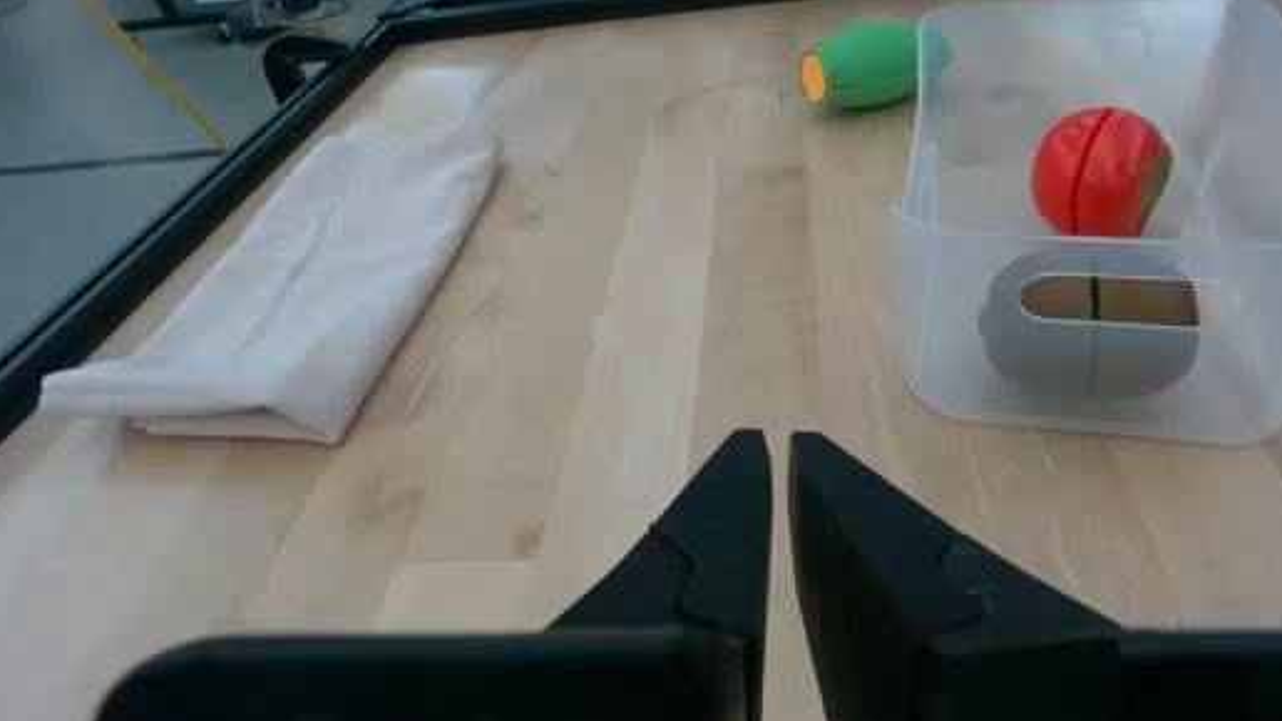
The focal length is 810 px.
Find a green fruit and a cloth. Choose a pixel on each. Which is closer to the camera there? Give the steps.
Green fruit: pixel (860, 65), depth ≈ 44.8 cm
Cloth: pixel (259, 364), depth ≈ 33.1 cm
Compare the depths: 33.1 < 44.8
Closer to the camera: cloth
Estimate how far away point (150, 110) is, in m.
3.110
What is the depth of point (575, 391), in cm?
31.9
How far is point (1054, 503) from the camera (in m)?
0.249
